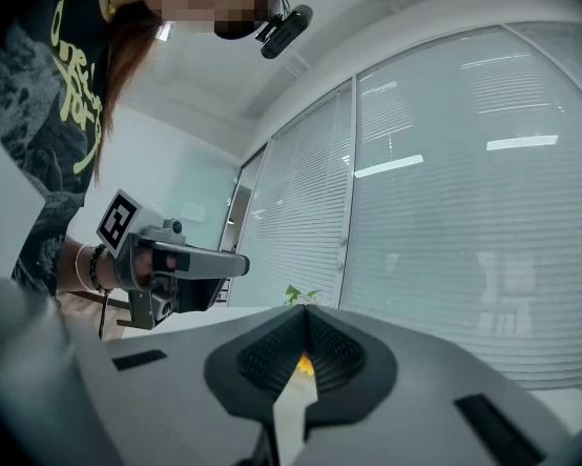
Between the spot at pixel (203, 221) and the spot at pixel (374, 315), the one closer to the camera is the spot at pixel (374, 315).
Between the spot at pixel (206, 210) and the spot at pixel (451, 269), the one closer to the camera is the spot at pixel (451, 269).
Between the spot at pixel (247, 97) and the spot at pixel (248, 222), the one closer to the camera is the spot at pixel (248, 222).
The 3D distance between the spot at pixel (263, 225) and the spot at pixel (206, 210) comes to 1.33 meters.
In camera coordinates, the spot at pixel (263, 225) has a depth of 1.20 meters.
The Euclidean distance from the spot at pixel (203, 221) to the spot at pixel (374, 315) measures 2.21 meters.
